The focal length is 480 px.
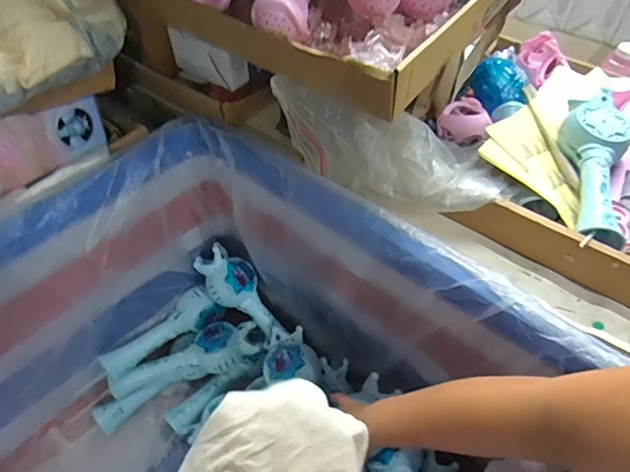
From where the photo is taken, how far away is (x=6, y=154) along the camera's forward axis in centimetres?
56.2

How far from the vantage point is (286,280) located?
0.73m

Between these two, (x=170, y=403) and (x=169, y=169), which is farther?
(x=170, y=403)

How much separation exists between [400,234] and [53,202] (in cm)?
38.7

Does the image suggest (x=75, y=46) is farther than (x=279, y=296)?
No

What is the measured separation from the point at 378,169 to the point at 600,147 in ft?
0.85

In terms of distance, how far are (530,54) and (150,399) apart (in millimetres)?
815

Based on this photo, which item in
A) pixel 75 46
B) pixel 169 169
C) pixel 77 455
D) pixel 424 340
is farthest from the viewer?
pixel 77 455

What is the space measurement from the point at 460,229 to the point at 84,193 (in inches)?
17.20

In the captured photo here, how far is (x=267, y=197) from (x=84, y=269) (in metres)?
0.24

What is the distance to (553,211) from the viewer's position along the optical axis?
50.4 centimetres

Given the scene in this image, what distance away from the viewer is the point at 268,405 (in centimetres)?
30.4

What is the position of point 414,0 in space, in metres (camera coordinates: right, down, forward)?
(0.100, -0.236, 0.473)

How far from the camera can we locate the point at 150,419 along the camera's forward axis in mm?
778

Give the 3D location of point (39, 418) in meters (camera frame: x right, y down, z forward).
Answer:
(-0.395, 0.263, 0.705)

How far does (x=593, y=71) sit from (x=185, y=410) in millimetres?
799

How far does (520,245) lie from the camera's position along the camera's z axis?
0.51 metres

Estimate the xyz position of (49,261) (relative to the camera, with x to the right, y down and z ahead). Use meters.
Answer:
(-0.305, 0.030, 0.564)

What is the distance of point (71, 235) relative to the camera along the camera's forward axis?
22.44 inches

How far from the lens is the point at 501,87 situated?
2.102 ft

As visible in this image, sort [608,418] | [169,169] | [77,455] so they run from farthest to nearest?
[77,455], [169,169], [608,418]

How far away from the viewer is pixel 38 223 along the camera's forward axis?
541mm

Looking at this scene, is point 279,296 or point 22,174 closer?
point 22,174
